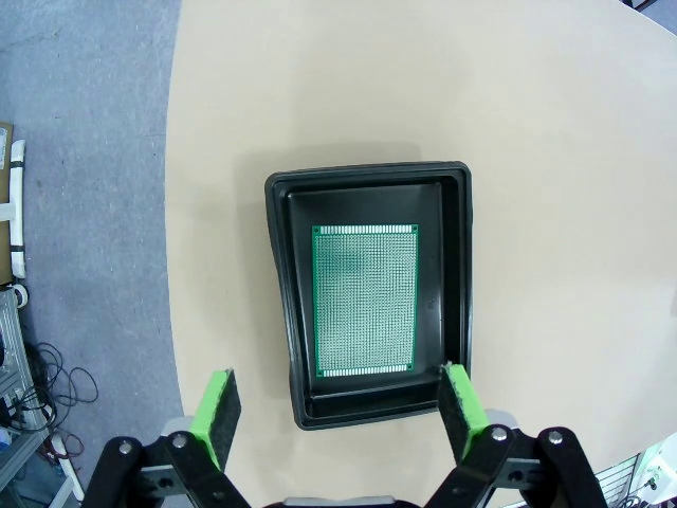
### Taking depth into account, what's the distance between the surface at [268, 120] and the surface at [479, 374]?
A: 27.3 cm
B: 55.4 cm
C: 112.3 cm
A: 27.3 cm

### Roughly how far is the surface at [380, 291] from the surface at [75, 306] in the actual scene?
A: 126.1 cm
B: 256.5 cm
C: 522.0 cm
A: 126.1 cm

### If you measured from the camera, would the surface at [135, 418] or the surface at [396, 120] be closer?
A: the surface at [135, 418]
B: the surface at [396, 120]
B: the surface at [396, 120]

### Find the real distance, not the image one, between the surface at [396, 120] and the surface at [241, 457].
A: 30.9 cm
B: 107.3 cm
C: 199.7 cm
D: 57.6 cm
A: 30.9 cm

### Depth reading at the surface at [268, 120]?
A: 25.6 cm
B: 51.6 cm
A: 25.6 cm

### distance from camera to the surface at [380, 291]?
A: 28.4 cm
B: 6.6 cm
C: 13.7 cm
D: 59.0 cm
A: 28.4 cm

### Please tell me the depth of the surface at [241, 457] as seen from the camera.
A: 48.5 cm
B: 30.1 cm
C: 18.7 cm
B: 30.1 cm

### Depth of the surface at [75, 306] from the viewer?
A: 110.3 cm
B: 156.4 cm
A: 110.3 cm

